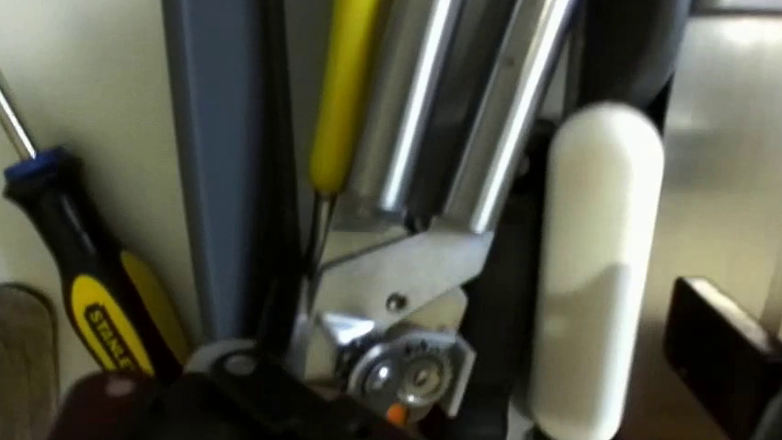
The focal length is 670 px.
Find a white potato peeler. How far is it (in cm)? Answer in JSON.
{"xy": [596, 279], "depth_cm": 18.0}
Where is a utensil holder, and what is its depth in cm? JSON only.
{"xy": [215, 124], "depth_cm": 17.2}
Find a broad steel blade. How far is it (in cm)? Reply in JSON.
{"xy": [749, 105], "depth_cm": 17.7}
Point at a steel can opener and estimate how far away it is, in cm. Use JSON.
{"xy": [398, 262], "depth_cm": 18.2}
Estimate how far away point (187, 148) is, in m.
0.167
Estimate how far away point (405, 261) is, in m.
0.182
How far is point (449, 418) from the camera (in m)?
0.222
